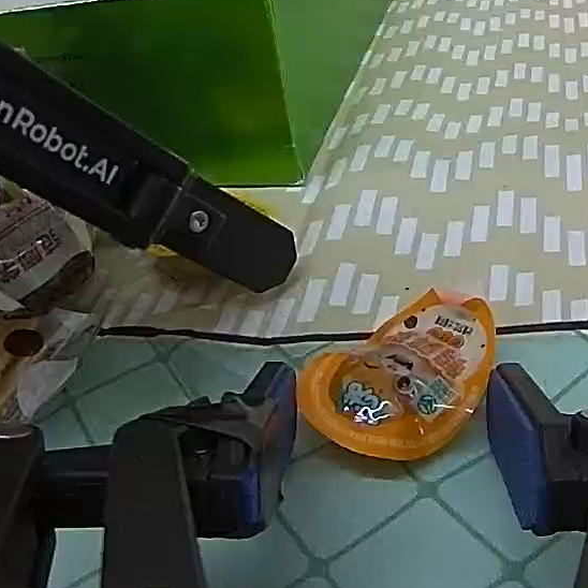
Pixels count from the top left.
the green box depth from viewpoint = 0.241 meters
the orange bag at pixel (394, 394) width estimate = 0.027 meters
